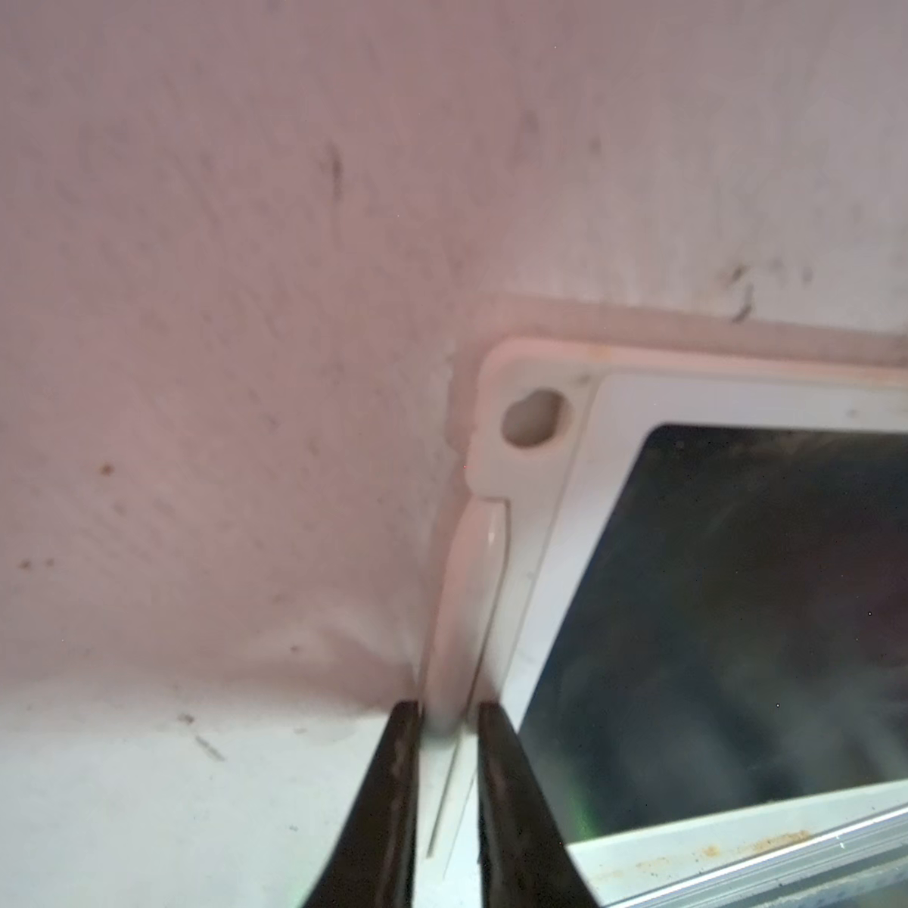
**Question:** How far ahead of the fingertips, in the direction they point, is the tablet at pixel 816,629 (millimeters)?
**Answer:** 13 millimeters

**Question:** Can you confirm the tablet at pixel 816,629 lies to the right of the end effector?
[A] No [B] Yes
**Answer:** B

